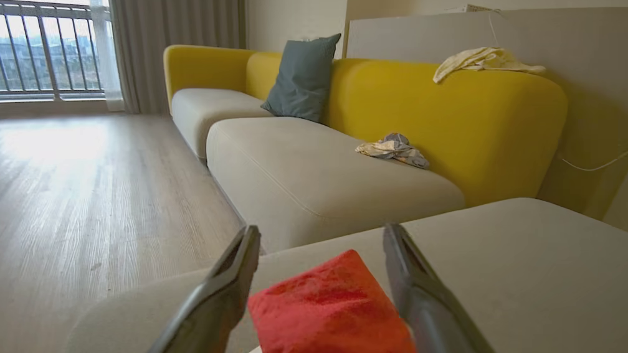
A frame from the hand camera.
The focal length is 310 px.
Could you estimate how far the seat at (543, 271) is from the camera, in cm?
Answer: About 50.3 cm
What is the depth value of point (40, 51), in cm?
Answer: About 283.3 cm
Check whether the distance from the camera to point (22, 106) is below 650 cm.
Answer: Yes
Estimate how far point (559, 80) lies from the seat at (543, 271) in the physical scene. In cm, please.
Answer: About 77.8 cm
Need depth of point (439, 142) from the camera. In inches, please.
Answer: About 39.8 in
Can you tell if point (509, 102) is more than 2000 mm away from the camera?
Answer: No
